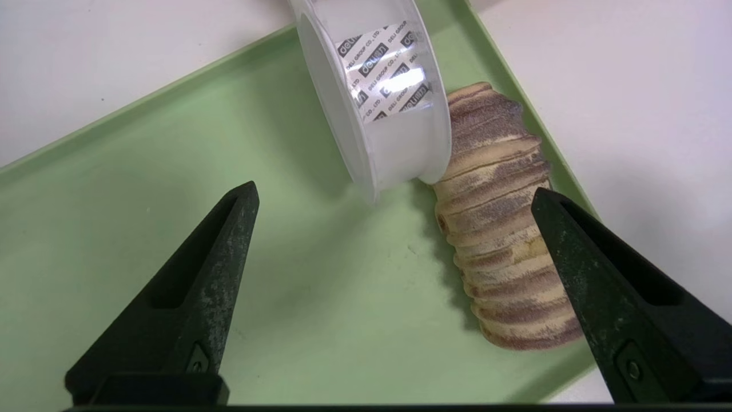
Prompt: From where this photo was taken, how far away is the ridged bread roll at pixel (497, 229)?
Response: 7.4 in.

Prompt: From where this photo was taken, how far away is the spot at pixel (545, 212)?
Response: 4.6 in.

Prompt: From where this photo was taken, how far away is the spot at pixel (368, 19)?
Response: 5.2 in.

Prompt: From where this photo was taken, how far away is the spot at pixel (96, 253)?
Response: 8.3 in.

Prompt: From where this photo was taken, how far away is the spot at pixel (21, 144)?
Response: 8.5 in.

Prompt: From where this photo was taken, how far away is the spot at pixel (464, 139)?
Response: 7.7 in.

